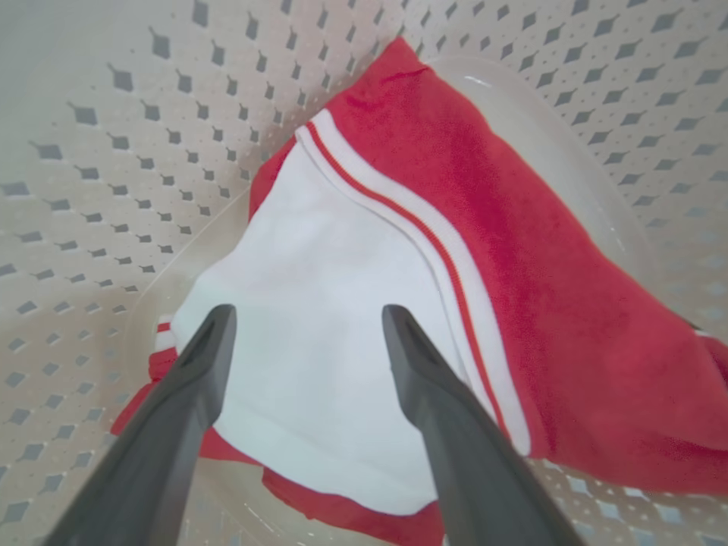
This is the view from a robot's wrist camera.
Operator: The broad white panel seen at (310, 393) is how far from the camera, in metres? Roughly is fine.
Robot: About 0.13 metres.
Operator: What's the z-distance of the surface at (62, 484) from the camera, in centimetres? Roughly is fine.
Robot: I'd estimate 12 centimetres.
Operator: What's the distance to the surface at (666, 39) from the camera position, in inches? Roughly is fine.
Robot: Approximately 5 inches.
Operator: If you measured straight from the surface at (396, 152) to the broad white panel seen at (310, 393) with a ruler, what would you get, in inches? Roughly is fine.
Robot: Close to 4 inches.
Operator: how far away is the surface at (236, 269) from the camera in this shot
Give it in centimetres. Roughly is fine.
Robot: Roughly 14 centimetres.
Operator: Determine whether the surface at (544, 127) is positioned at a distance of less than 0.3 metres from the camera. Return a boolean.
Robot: true
